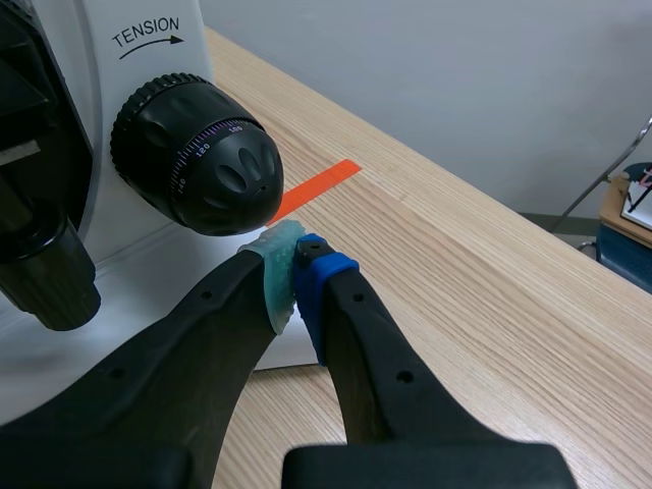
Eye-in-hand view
Using depth, how far is the surface at (460, 219) from the surface at (282, 310)?
A. 139 mm
B. 266 mm
B
Using depth, how far is the surface at (264, 472) from the surface at (101, 104)?
A. 273 mm
B. 127 mm
C. 400 mm
D. 186 mm
D
Using depth, how far is the surface at (110, 264) from the surface at (239, 274)?
A. 132 mm
B. 67 mm
A
Quick one: depth of the surface at (239, 274)?
A. 99 mm
B. 58 mm
C. 168 mm
A
Which is the closer of the two, the surface at (110, 264) or the surface at (101, 104)?
A. the surface at (101, 104)
B. the surface at (110, 264)
A
Identify whichever of the surface at (282, 310) and the surface at (460, 219) lies farther from the camera.
A. the surface at (460, 219)
B. the surface at (282, 310)
A
